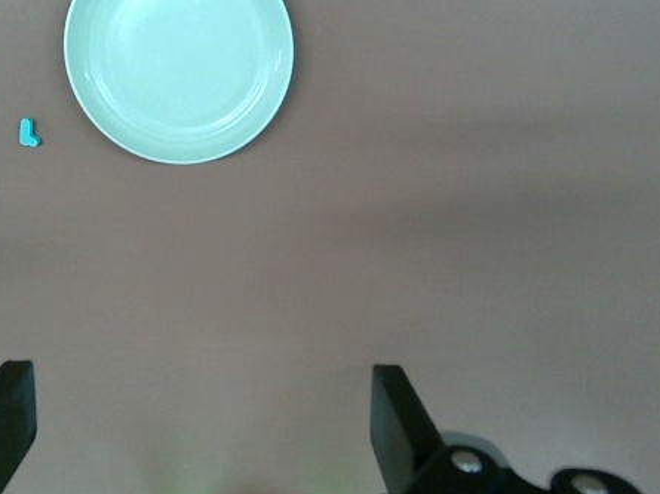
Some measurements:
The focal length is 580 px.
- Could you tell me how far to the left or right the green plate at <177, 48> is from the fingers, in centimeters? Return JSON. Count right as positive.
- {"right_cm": -4.9}
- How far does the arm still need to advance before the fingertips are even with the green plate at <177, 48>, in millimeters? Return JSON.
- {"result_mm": 372}
